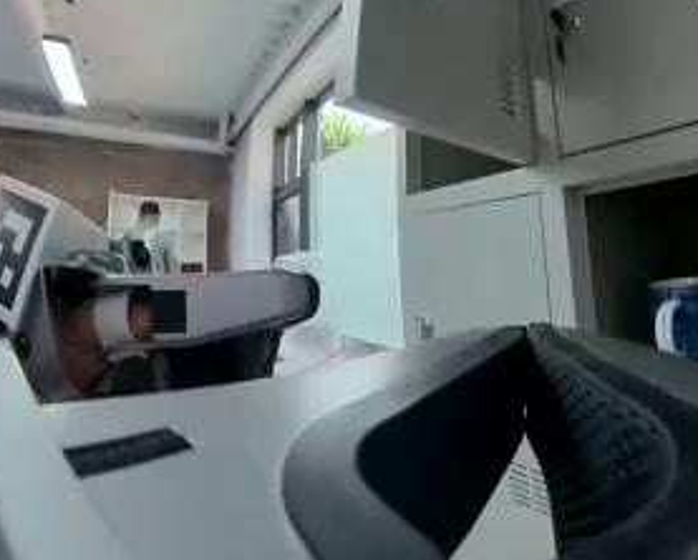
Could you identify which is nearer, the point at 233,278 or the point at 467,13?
the point at 233,278

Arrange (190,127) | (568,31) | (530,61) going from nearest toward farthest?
1. (568,31)
2. (530,61)
3. (190,127)

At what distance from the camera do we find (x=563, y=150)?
31.5 centimetres

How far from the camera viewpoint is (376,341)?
251.7 cm

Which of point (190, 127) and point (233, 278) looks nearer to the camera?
point (233, 278)

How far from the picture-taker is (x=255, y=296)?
7.77 inches

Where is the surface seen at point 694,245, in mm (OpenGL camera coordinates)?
(493, 13, -417)

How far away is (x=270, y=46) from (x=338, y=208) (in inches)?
56.53

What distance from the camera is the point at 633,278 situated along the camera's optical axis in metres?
0.36

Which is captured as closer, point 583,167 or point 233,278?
point 233,278

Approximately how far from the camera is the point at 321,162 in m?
3.06

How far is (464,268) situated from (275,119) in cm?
378.7

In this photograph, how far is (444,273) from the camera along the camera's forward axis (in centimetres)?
51.5

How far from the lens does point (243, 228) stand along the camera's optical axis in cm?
419.2

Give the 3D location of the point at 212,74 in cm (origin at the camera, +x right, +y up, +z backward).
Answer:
(-136.9, 172.6, -339.1)

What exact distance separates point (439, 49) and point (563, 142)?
0.17 meters

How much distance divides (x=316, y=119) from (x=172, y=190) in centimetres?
215.5

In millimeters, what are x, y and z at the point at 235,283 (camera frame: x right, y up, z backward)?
(-52, -3, -195)

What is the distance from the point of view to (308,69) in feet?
8.68

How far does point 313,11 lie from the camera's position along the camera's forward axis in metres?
2.08

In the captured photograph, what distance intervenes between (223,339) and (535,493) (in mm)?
400

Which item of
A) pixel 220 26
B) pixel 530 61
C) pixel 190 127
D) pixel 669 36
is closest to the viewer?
pixel 669 36

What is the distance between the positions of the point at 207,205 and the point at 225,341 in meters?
4.81
